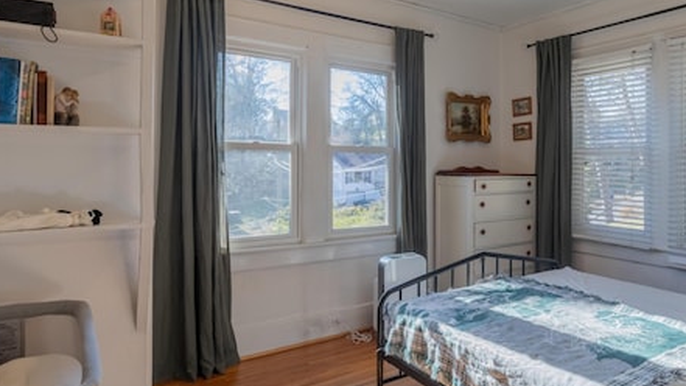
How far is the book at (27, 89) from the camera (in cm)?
164.0
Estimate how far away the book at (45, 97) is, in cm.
167.9
